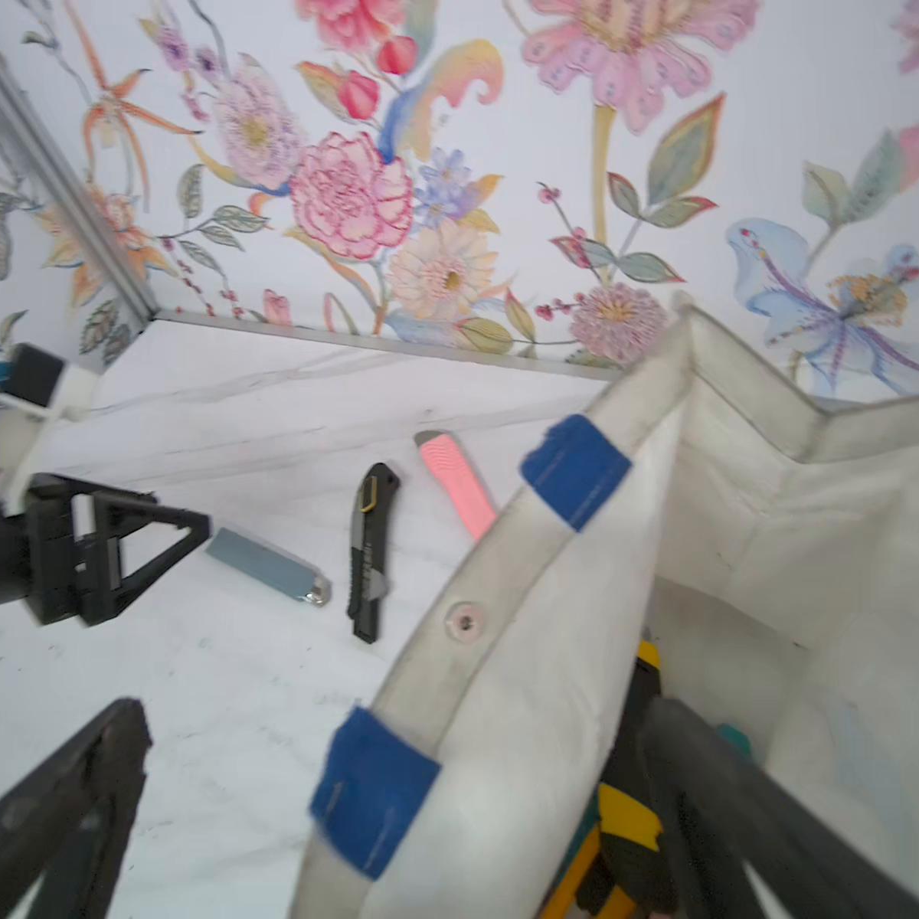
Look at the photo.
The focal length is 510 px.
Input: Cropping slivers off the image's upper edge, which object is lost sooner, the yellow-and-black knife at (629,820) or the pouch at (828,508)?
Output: The pouch.
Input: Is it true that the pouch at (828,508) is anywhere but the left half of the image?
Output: Yes.
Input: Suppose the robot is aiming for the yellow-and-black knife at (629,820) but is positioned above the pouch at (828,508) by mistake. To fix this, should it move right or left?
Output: Left.
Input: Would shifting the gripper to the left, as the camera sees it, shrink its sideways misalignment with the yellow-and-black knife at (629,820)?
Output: No.
